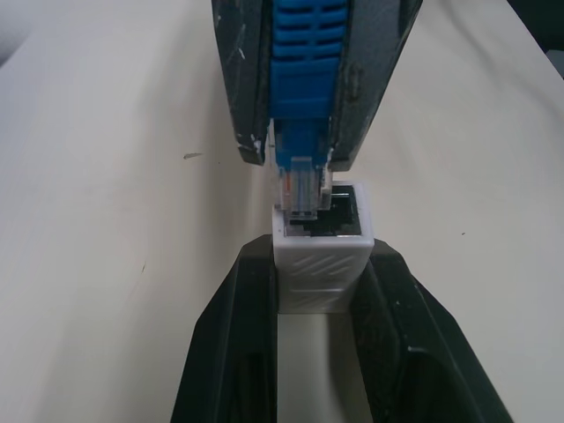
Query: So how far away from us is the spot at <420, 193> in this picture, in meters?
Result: That's 0.118 m.
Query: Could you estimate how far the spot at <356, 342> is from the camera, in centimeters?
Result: Roughly 7.9 cm from the viewpoint.
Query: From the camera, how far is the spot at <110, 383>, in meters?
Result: Depth: 0.085 m.
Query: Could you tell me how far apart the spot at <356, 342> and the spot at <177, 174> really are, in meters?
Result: Estimated: 0.085 m.
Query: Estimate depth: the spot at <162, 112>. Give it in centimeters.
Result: Approximately 14.9 cm.
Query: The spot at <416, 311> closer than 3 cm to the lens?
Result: nope
